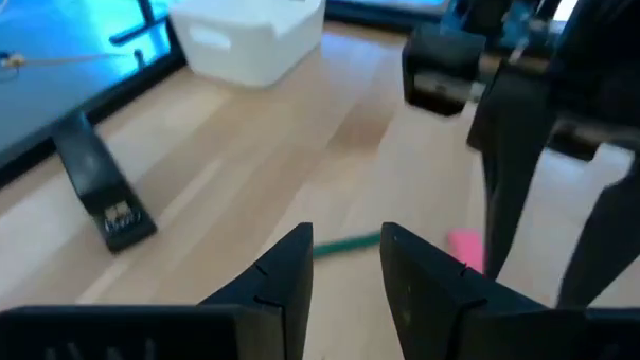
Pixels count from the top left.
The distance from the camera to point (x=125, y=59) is 230.3 cm.
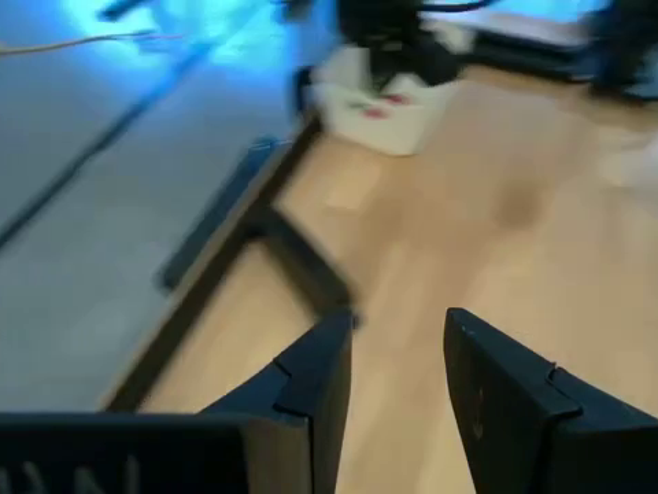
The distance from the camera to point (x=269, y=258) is 47.7 cm.
